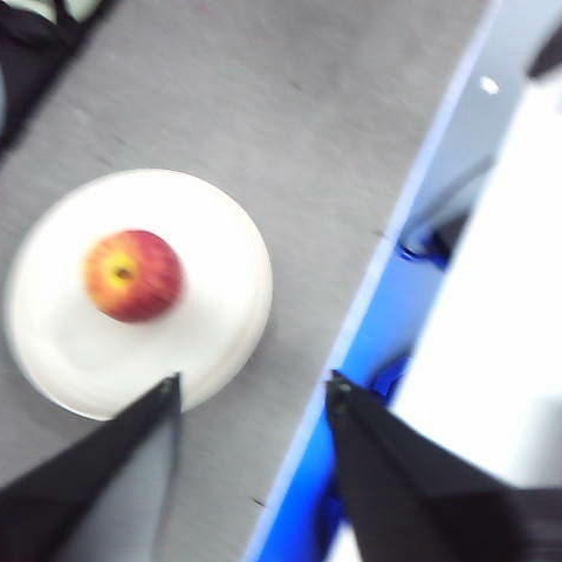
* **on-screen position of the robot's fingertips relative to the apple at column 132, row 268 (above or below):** below
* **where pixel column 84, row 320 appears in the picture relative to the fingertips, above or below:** above
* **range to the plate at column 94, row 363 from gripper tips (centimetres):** 31.0
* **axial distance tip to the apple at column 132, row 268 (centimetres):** 23.9
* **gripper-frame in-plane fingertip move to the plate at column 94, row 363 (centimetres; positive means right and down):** [-12.3, 12.9]
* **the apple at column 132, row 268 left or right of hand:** left
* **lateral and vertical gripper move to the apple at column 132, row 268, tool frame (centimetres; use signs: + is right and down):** [-8.4, 4.8]
